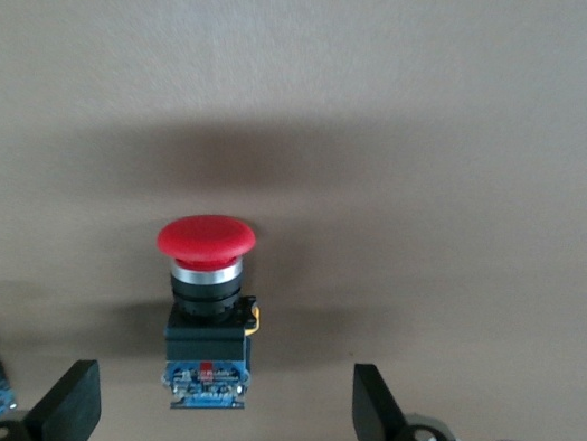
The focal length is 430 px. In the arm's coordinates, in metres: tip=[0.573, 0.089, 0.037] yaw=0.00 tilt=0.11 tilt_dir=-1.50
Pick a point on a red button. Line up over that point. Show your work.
Red button: pixel (208, 283)
Where the gripper would land: (232, 351)
Gap right in the image ~ -0.009 m
Gap up in the image ~ 0.031 m
Image right, in the arm's axes = (cos(yaw), sin(yaw)) = (cos(0.00), sin(0.00)) = (1.000, 0.000)
Image up, in the arm's axes = (-sin(yaw), cos(yaw)) = (0.000, 1.000)
Move = gap right * image right + gap up * image up = -0.009 * (1.000, 0.000) + 0.031 * (0.000, 1.000) = (-0.009, 0.031) m
Target = tip + move = (0.573, 0.089) + (-0.009, 0.031) = (0.564, 0.120) m
Length of the move = sqrt((-0.009)**2 + 0.031**2) = 0.032 m
Already lined up (within 0.02 m)? 0.032 >= 0.02, so no
